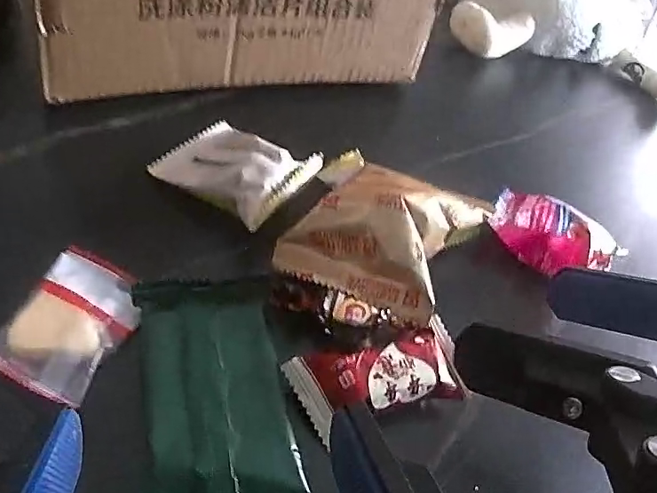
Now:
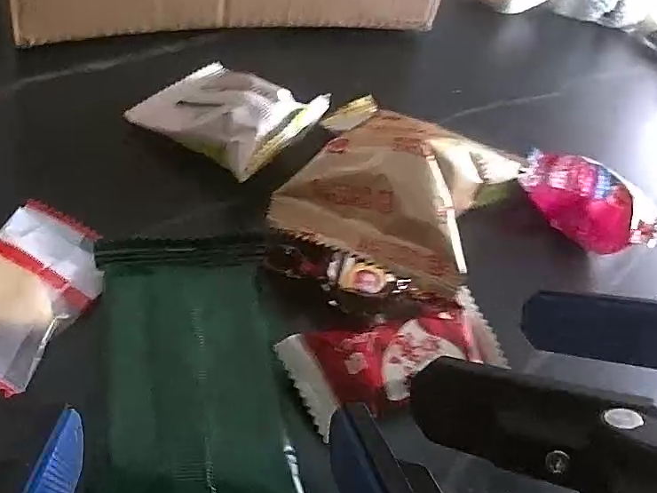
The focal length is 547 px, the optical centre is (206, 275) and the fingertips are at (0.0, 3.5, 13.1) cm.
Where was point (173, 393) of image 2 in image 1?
[201, 404]
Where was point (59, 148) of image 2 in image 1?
[93, 200]
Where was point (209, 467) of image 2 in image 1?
[231, 463]
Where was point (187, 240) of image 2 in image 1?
[208, 280]
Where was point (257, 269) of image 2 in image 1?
[265, 304]
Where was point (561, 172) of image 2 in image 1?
[526, 212]
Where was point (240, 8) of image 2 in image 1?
[244, 69]
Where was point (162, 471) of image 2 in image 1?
[194, 466]
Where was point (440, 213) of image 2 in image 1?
[415, 256]
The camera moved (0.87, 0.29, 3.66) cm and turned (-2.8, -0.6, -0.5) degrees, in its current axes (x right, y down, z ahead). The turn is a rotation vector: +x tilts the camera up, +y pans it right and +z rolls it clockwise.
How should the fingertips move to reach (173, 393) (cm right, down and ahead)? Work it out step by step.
Same point in image 1: (201, 404)
Lens distortion: small
With the camera's turn undone = (201, 404) rotated by (2.8, 0.6, 0.5) degrees = (206, 376)
Parallax in x = 206 - 173 = 33 px
Pixels from centre = 206 - 206 = 0 px
Depth = (focal length × move right - pixels from centre × move ahead) / parallax = (547 × 0.87 - 0 × 3.66) / 33 = (475.89 - 0) / 33 = 475.89 / 33 = 14.4 cm
Right of the camera = (x - centre x) × depth / focal length = (173 - 206) × 14.4 / 547 = -0.9 cm
Down from the camera = (y - centre y) × depth / focal length = (393 - 275) × 14.4 / 547 = 3.1 cm
Offset = (right, down, depth) - fingertips = (-0.9, 3.1, 14.4) - (0.0, 3.5, 13.1) = (-0.9, -0.4, 1.3) cm
Between the fingers? maybe
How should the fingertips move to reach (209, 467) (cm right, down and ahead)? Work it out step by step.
Same point in image 1: (231, 463)
Lens distortion: small
With the camera's turn undone = (231, 463) rotated by (2.8, 0.6, 0.5) degrees = (235, 434)
Parallax in y = 434 - 467 = -33 px
Pixels from centre = 434 - 275 = 159 px
Depth = (focal length × move down - pixels from centre × move ahead) / parallax = (547 × 0.29 - 159 × 3.66) / (-33) = (158.63 - 581.94) / (-33) = -423.31 / (-33) = 12.8 cm
Right of the camera ≈ 0.1 cm
Down from the camera ≈ 4.7 cm
Offset = (right, down, depth) - fingertips = (0.1, 4.7, 12.8) - (0.0, 3.5, 13.1) = (0.1, 1.2, -0.3) cm
Between the fingers? maybe
